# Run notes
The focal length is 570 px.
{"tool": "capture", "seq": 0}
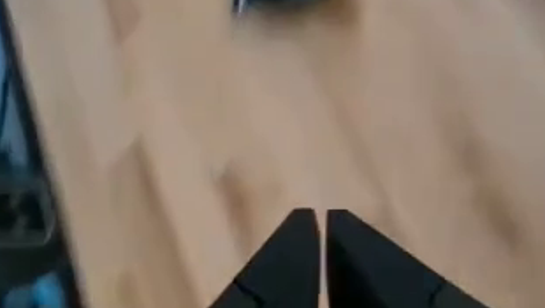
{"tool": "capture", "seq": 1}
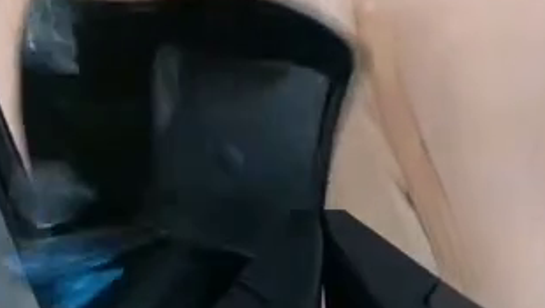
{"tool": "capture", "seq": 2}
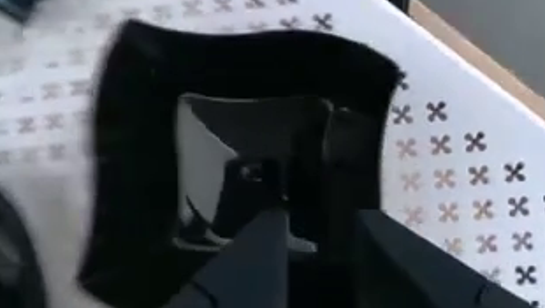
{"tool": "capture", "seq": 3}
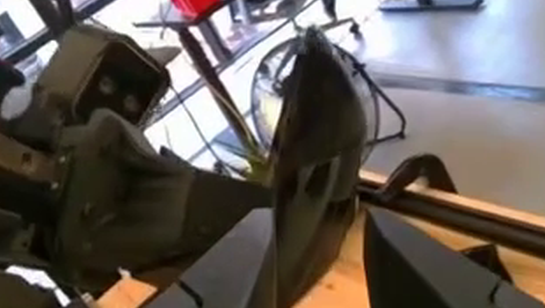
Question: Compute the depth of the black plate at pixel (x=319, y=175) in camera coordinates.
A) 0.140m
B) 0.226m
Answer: A

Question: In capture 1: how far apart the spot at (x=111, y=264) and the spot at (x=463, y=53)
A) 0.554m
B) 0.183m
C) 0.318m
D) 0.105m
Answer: D

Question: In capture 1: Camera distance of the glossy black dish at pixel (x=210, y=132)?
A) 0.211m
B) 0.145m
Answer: B

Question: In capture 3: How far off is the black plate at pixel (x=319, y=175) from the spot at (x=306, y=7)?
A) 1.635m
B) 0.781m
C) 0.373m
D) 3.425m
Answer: D

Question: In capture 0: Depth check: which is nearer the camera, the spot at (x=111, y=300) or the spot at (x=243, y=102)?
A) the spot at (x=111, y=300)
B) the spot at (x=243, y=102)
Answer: B

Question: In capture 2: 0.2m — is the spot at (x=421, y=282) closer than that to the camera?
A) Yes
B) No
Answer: A

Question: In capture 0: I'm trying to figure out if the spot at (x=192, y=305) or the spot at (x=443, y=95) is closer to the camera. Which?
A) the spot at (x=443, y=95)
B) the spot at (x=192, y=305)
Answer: A

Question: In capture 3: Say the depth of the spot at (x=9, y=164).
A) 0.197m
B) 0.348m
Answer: A

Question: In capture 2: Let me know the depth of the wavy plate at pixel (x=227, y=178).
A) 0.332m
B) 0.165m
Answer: B

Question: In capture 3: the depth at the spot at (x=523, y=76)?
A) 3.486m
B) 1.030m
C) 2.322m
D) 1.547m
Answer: C

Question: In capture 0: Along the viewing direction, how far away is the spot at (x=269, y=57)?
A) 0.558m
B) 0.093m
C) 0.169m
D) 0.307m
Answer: D

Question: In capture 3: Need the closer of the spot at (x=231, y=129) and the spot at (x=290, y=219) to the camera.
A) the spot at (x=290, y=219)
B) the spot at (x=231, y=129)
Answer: A

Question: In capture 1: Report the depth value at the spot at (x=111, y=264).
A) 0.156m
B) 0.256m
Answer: A

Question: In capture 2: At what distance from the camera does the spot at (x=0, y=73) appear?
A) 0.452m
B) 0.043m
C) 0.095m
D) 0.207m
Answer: D

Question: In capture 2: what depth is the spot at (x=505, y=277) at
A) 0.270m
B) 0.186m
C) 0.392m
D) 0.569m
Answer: B

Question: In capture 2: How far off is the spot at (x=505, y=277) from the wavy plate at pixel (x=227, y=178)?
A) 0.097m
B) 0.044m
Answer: A

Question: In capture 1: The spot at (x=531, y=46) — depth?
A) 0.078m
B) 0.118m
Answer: B

